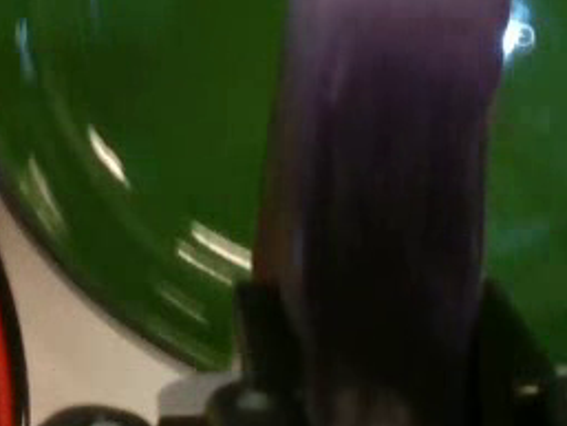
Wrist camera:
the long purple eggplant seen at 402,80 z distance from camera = 0.164 m
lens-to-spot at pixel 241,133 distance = 0.353 m
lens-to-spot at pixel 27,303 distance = 0.363 m
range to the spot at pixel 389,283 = 0.169 m
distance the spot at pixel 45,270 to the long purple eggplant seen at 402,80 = 0.216 m
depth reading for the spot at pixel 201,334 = 0.341 m
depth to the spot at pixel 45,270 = 0.362 m
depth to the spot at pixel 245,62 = 0.351 m
